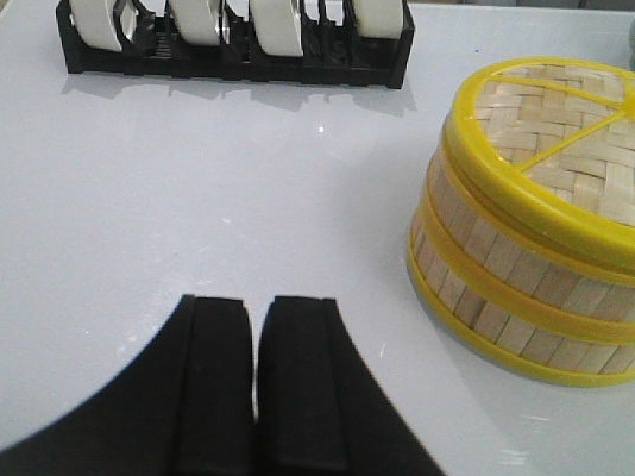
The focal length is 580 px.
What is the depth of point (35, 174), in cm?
57.1
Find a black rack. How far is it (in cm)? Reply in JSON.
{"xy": [339, 56], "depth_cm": 70.4}
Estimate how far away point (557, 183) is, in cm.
35.9
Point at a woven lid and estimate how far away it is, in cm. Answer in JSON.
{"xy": [539, 139], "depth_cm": 38.3}
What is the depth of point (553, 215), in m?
0.35
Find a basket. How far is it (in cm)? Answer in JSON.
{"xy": [523, 235], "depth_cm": 36.5}
